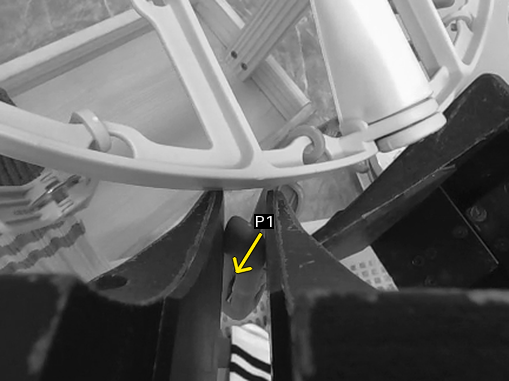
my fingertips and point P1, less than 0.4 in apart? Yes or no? no
